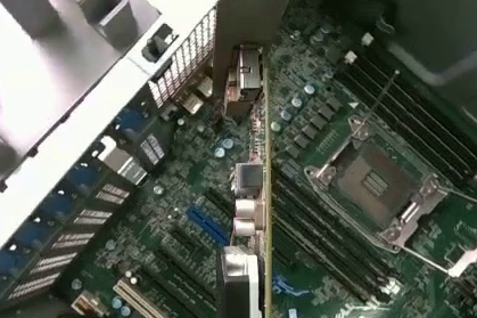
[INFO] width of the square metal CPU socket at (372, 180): 2 inches.
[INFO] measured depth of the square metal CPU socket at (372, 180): 15 inches.
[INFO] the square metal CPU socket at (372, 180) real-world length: 3 inches.
